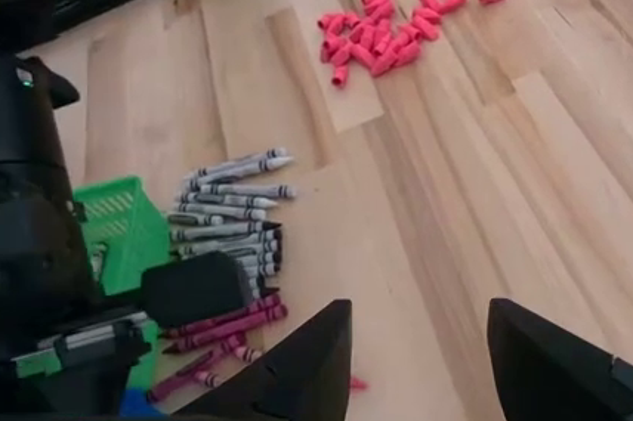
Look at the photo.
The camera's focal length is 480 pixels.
> Which sideways direction, as seen in the image, moves the gripper away from the maroon crayon near [269, 302]?
right
> Should the robot shift its gripper right or left to make more space between the gripper and the grey crayon near [232, 213]?
right
> To head to the maroon crayon near [269, 302], should the grey crayon near [232, 213] move down or up in the image?
down
> Would a 0.1 meters forward shift leave the gripper's fingertips short of the maroon crayon near [269, 302]? Answer yes or no.
yes
> After the gripper moves 0.57 meters in its pointing direction, are the fingertips beyond the point level with the grey crayon near [232, 213]? Answer yes or no.
yes
